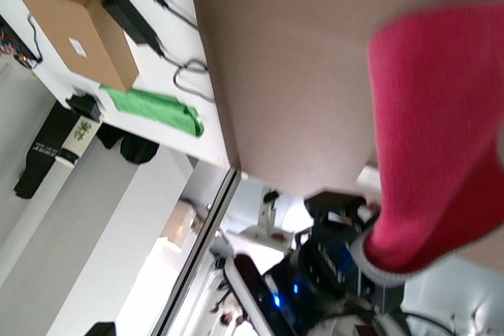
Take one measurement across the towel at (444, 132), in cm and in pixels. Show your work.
Real span ≈ 22.0 cm
Endpoints: (426, 9), (462, 247)
Span in pixels = √((462 - 426)² + (247 - 9)²) = 241 px
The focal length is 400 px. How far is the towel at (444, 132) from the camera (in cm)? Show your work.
Depth = focal length · real span / span in pixels = 400 · 22.0 / 241 = 36.5 cm
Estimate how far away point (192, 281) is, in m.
1.25
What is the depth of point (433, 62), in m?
0.35
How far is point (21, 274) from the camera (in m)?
2.39
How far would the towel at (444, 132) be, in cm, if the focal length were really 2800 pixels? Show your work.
Depth = focal length · real span / span in pixels = 2800 · 22.0 / 241 = 255.6 cm
